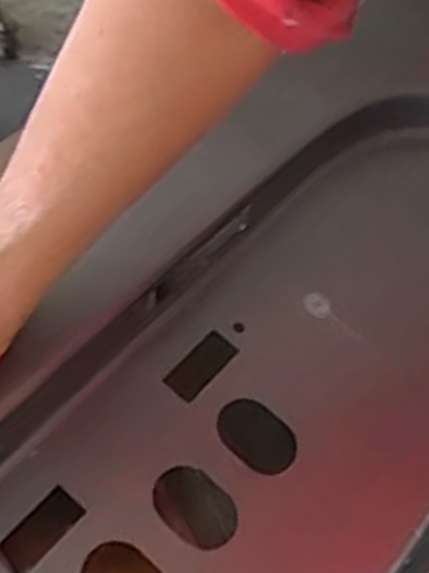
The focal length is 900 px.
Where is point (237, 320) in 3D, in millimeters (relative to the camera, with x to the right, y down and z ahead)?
(15, 22, 582)

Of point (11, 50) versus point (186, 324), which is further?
point (11, 50)

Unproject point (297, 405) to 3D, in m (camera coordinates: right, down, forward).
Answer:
(0.053, 0.075, 0.574)

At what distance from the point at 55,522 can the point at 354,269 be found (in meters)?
0.264

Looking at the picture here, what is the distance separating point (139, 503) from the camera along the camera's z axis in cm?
52.0

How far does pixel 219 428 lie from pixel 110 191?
211 millimetres

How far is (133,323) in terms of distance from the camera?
0.559 meters

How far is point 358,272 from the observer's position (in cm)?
63.0

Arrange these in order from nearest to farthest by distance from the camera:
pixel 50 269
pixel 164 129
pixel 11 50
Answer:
pixel 164 129 → pixel 50 269 → pixel 11 50

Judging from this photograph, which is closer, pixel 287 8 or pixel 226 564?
pixel 287 8

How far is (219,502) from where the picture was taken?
0.527 m

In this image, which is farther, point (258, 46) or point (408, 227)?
point (408, 227)

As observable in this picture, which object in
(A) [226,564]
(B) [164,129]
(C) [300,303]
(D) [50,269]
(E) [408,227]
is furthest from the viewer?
(E) [408,227]

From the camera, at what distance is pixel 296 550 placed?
0.555 meters

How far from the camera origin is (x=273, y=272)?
0.603m

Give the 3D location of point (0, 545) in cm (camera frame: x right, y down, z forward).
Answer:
(-11.4, 13.7, 49.1)

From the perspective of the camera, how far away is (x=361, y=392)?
0.593 meters

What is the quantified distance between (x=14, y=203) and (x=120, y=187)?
0.170 feet

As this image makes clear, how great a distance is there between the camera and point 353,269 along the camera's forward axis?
628 mm

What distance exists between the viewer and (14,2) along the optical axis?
2.888 feet

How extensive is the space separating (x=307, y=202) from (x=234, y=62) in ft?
0.924

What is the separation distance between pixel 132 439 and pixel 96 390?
3.6 cm

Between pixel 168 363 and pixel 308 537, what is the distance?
136 millimetres
